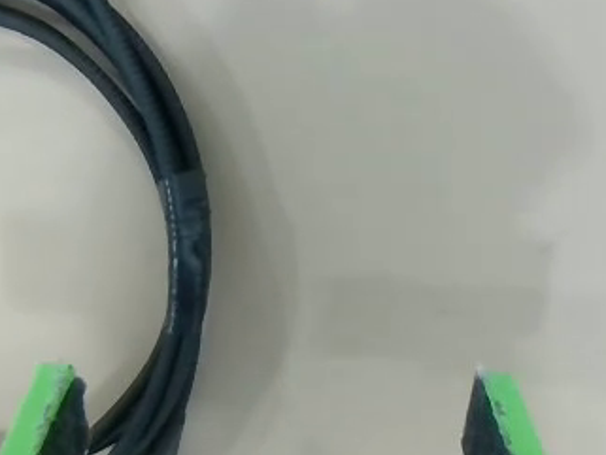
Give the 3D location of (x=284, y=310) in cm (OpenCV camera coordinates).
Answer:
(-0.5, 2.3, 19.1)

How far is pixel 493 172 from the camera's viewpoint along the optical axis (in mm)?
178

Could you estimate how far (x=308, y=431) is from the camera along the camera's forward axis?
0.665 ft

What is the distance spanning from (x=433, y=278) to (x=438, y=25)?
68 millimetres

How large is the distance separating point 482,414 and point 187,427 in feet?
0.350

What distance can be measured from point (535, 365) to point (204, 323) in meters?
0.098

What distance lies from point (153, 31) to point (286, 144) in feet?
0.149

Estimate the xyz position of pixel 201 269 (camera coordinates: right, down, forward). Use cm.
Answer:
(-2.6, 1.1, 17.3)

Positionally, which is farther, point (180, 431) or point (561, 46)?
point (180, 431)

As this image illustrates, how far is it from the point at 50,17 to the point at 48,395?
3.94 inches

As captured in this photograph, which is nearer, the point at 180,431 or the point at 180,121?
the point at 180,121

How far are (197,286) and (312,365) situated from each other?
45mm

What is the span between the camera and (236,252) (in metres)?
0.187

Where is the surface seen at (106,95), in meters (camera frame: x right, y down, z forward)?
(-0.050, -0.033, 0.168)

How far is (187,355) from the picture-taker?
0.578 ft

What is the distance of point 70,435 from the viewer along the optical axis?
4.91 inches

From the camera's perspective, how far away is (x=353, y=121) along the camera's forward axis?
0.175 m

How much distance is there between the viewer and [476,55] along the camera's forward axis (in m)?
0.169

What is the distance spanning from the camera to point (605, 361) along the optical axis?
7.63 inches

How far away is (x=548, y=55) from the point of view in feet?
0.552

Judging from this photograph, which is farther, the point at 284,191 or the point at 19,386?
the point at 19,386
